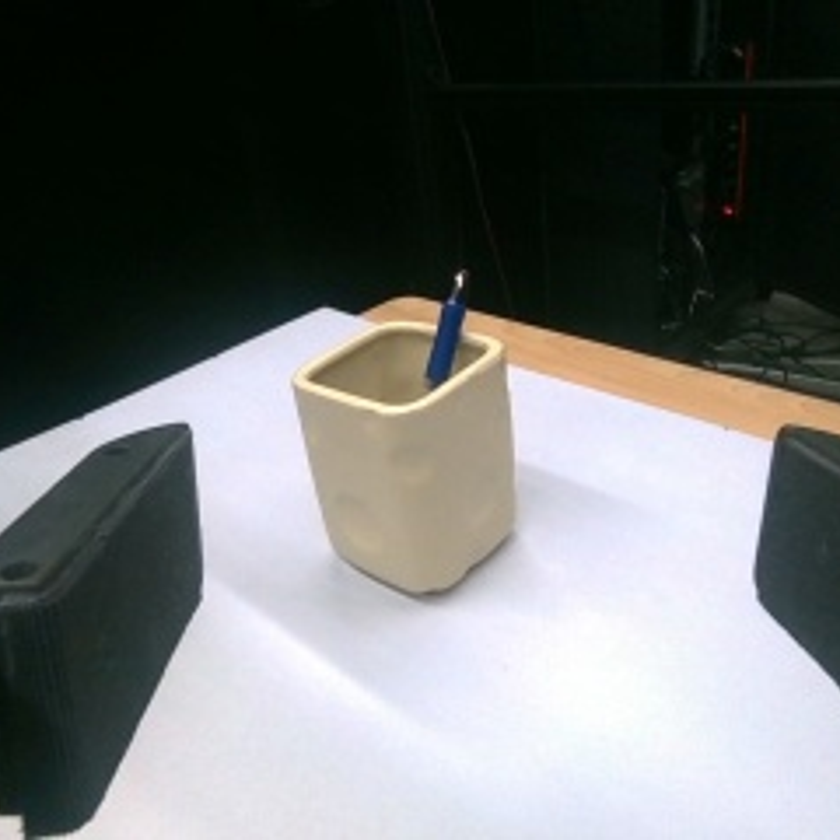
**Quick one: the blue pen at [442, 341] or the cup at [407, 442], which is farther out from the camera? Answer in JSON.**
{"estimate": "blue pen"}

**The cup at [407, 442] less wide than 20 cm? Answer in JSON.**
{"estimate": true}

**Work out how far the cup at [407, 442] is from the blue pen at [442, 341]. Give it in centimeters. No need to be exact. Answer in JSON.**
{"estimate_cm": 7}

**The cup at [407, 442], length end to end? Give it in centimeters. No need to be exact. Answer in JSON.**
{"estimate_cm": 14}

